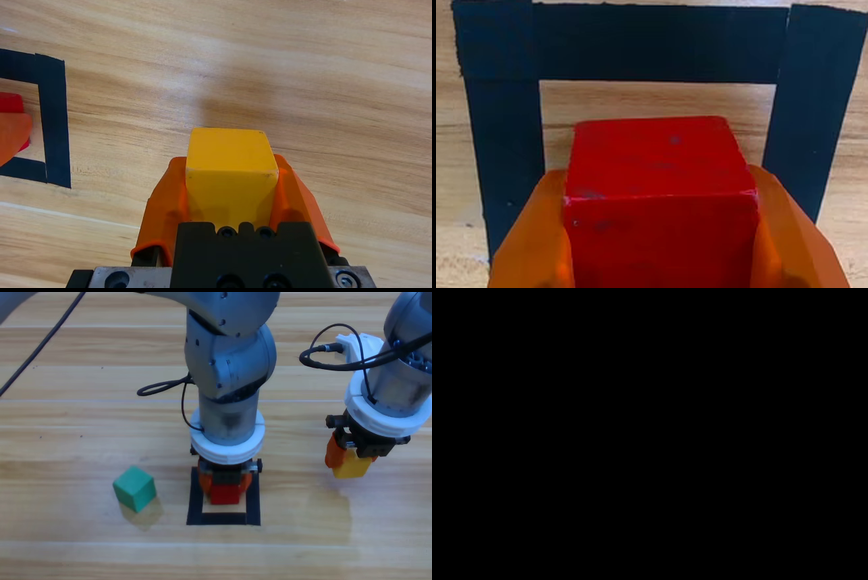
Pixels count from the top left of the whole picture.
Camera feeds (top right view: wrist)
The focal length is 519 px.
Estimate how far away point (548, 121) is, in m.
0.14
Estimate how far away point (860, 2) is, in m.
0.12
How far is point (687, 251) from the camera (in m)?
0.11
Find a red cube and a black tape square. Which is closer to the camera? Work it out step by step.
Red cube: pixel (659, 197), depth ≈ 10.7 cm
Black tape square: pixel (658, 42), depth ≈ 13.1 cm
Depths: 10.7 < 13.1
Closer to the camera: red cube
